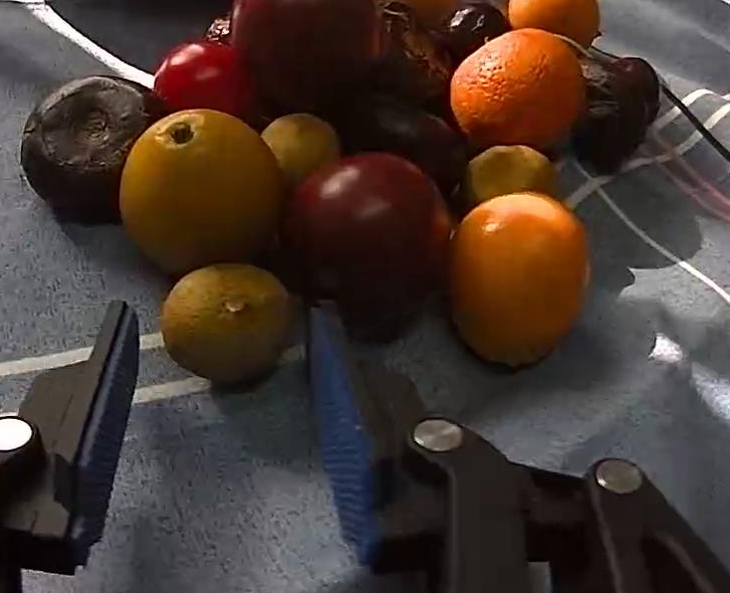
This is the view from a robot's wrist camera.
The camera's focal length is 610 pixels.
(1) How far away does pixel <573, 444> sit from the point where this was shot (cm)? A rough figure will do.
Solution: Roughly 12 centimeters.
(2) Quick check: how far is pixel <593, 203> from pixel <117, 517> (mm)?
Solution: Roughly 158 millimeters.
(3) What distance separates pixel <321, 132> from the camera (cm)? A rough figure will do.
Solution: Roughly 15 centimeters.
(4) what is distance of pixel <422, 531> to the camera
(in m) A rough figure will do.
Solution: Roughly 0.07 meters.
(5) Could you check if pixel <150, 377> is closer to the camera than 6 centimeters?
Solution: No.
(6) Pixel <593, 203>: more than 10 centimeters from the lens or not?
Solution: Yes.
